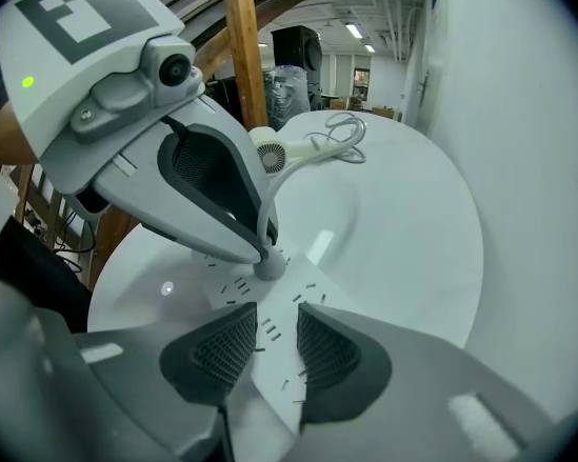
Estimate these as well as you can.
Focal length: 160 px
Operator: Which one's further back, the power strip or the spot at x=194, y=183?
Robot: The spot at x=194, y=183.
Operator: i need the depth for the spot at x=404, y=266
Robot: 15.5 cm.
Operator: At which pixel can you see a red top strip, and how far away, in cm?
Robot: Not found.
Operator: Point to the grey plug, then give the depth in cm.
Robot: x=268, y=266, 12.1 cm
